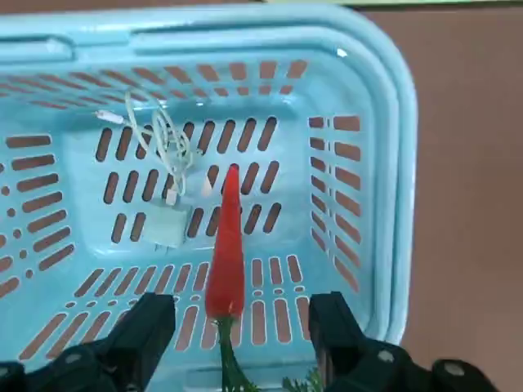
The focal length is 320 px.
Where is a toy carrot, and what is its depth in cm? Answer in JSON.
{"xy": [226, 253], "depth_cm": 27.7}
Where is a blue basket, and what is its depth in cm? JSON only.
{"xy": [393, 163], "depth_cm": 17.4}
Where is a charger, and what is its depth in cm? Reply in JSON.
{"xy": [167, 228], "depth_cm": 33.7}
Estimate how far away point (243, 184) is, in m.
0.352
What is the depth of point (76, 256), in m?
0.339
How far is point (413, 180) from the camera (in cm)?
17.6
